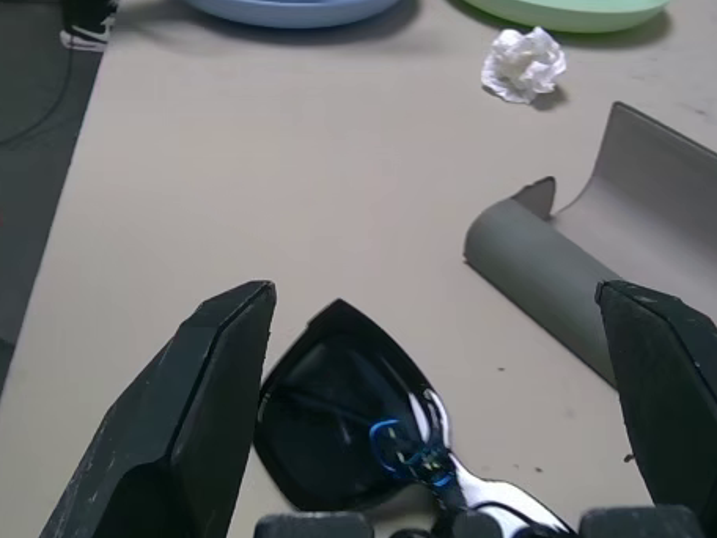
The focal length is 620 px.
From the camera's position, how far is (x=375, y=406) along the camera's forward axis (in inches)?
7.17

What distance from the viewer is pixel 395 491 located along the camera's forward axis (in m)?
0.170

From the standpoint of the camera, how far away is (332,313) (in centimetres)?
20.7

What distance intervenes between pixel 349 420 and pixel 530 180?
17.7cm

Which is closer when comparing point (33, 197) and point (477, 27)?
point (477, 27)

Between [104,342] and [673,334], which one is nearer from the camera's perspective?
[673,334]

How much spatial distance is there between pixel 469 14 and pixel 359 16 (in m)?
0.099

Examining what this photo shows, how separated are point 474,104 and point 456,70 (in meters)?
0.043

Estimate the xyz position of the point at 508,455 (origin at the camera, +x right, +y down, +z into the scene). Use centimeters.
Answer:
(4.8, 5.9, 19.7)

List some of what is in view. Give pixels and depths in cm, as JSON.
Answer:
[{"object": "black sunglasses", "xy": [349, 417], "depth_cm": 18.3}]

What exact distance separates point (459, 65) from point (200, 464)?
0.357 m

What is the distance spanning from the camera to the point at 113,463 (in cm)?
7.7

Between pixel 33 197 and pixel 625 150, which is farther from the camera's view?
pixel 33 197

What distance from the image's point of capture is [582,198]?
11.46 inches

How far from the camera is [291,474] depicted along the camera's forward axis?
180 mm

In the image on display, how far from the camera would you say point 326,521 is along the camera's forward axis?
64mm

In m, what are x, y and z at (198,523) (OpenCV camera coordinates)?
(-0.022, 0.034, 0.085)

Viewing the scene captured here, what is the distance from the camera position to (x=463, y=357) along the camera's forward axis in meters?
0.223
